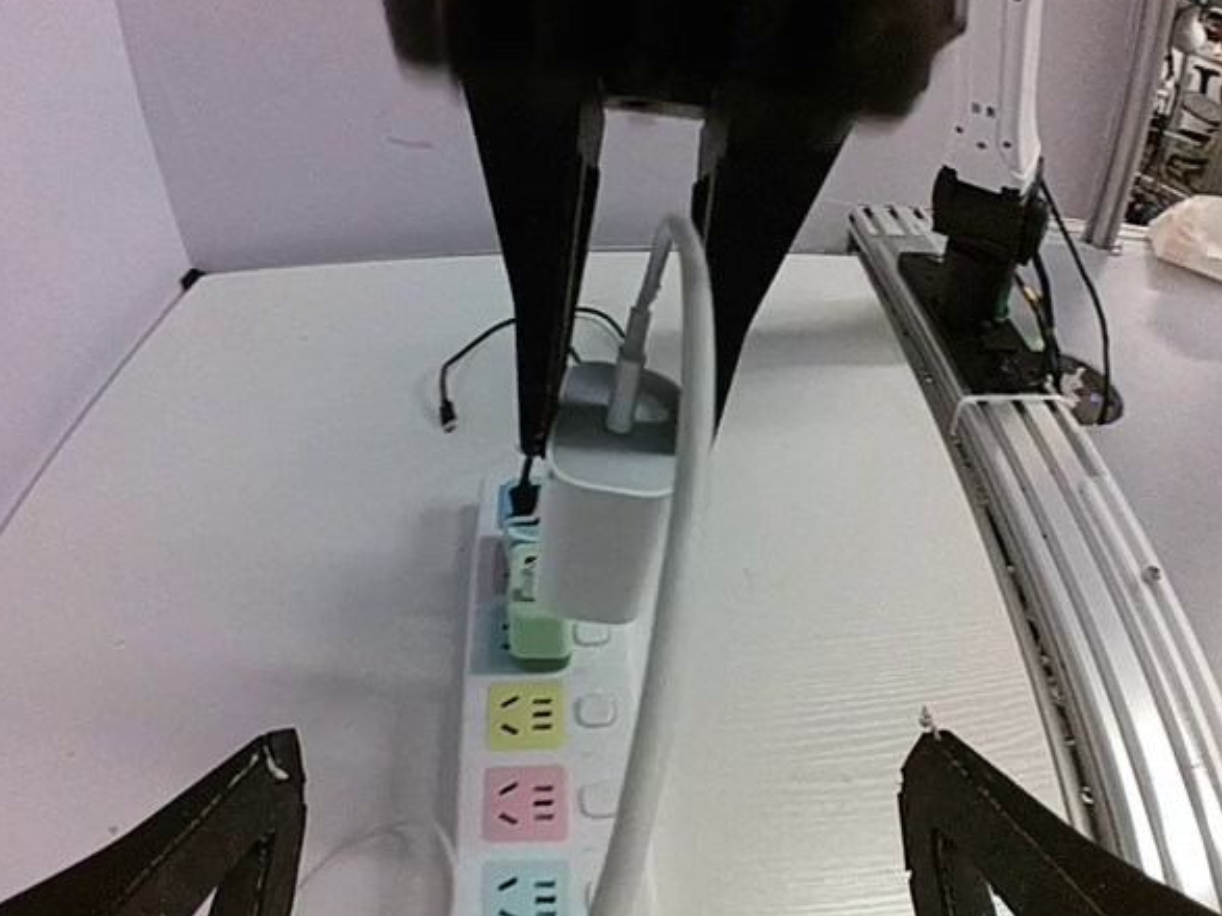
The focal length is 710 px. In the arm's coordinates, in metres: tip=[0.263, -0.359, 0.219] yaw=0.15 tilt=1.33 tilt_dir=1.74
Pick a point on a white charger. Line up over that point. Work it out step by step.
White charger: at (596, 531)
Where the gripper would land: below the image
Offset right in the image ≈ -0.002 m
Offset up in the image ≈ 0.054 m
Image right, in the arm's axes = (cos(yaw), sin(yaw)) = (cos(0.15), sin(0.15)) = (0.989, 0.149)
Image up, in the arm's axes = (-sin(yaw), cos(yaw)) = (-0.149, 0.989)
Move = offset right × image right + offset up × image up = -0.002 × (0.989, 0.149) + 0.054 × (-0.149, 0.989) = (-0.010, 0.053) m
Target = tip + move = (0.263, -0.359) + (-0.010, 0.053) = (0.253, -0.306) m
Length of the move = √((-0.010)² + 0.053²) = 0.054 m
Lined up before the move (within 0.02 m)? 0.054 ≥ 0.02, so no
